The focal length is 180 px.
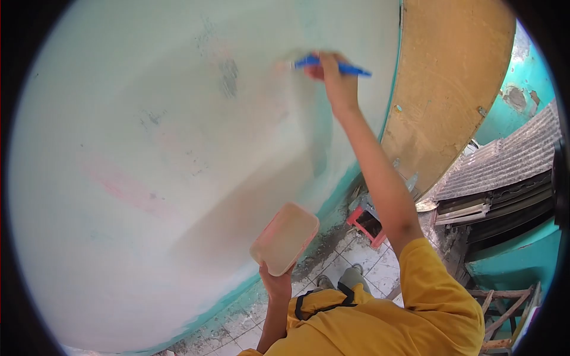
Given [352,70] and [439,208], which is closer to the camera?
[352,70]

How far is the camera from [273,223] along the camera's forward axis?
0.464 meters

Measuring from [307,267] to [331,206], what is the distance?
51.4cm

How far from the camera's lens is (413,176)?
764mm

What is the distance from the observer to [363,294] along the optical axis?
1.536 feet

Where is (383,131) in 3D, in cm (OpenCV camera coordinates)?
(66.4, -36.2, 111.5)

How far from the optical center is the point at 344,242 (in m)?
1.325

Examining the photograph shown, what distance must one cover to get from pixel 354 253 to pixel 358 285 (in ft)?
2.730

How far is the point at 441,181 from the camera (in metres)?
1.321

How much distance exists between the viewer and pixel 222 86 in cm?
27.7

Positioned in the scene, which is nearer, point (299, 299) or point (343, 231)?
point (299, 299)

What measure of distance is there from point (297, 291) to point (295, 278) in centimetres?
10.6

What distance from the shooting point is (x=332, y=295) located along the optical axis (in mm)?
477

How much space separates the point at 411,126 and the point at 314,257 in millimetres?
1142

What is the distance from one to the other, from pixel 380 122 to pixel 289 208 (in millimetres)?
915

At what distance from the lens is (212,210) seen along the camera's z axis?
438 millimetres

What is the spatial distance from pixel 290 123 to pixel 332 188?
64.7 centimetres

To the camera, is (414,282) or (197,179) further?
(197,179)

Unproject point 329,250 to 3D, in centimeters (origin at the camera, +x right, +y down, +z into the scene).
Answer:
(32.0, 51.8, 133.5)

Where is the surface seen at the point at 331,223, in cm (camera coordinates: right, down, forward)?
(34.5, 31.5, 141.4)

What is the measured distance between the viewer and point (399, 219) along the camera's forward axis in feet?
0.916

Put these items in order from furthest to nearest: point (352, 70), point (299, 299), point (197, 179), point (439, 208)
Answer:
point (439, 208)
point (299, 299)
point (197, 179)
point (352, 70)

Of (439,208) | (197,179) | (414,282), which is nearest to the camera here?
(414,282)
